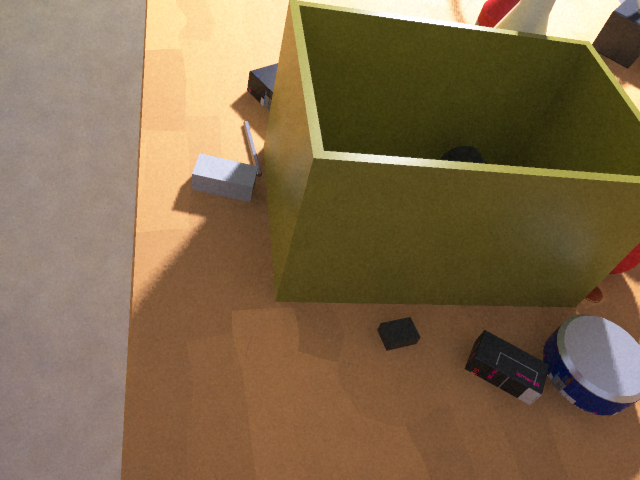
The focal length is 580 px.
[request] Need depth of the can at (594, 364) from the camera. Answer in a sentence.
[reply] It's 48.6 cm away.
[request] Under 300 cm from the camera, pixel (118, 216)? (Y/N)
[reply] Y
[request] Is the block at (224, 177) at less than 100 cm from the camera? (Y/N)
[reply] Y
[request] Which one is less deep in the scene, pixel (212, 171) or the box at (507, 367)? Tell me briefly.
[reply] Closer: the box at (507, 367)
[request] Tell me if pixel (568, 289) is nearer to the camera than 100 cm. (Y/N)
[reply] Y
